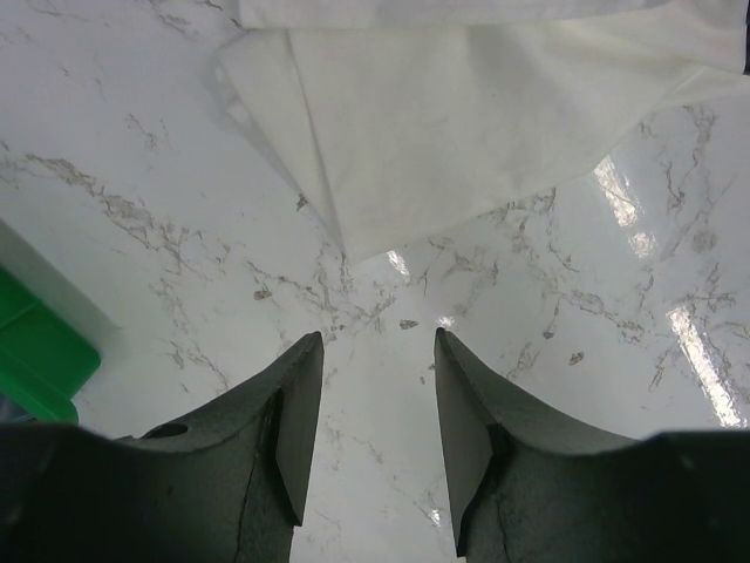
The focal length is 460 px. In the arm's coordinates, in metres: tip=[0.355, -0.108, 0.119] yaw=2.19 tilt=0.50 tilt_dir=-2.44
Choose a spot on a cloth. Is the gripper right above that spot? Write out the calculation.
Cloth: pixel (407, 131)
Where the gripper would land: (388, 244)
Offset right in the image ≈ 0.010 m
Offset up in the image ≈ 0.058 m
Image right, in the arm's axes = (cos(yaw), sin(yaw)) = (cos(2.19), sin(2.19)) = (-0.580, 0.814)
Image up, in the arm's axes = (-sin(yaw), cos(yaw)) = (-0.814, -0.580)
Move = offset right * image right + offset up * image up = 0.010 * (-0.580, 0.814) + 0.058 * (-0.814, -0.580) = (-0.053, -0.025) m
New position = tip + move = (0.355, -0.108) + (-0.053, -0.025) = (0.302, -0.133) m
Distance to move = sqrt((-0.053)^2 + (-0.025)^2) = 0.059 m
Lined up (within 0.02 m)? 0.059 >= 0.02, so no
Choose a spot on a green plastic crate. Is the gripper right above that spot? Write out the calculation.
Green plastic crate: pixel (48, 363)
Where the gripper would land: (388, 244)
Offset right in the image ≈ -0.178 m
Offset up in the image ≈ -0.054 m
Image right, in the arm's axes = (cos(yaw), sin(yaw)) = (cos(2.19), sin(2.19)) = (-0.580, 0.814)
Image up, in the arm's axes = (-sin(yaw), cos(yaw)) = (-0.814, -0.580)
Move = offset right * image right + offset up * image up = -0.178 * (-0.580, 0.814) + (-0.054) * (-0.814, -0.580) = (0.147, -0.114) m
New position = tip + move = (0.355, -0.108) + (0.147, -0.114) = (0.502, -0.222) m
Distance to move = sqrt(0.147^2 + (-0.114)^2) = 0.186 m
Lined up (within 0.02 m)? 0.186 >= 0.02, so no
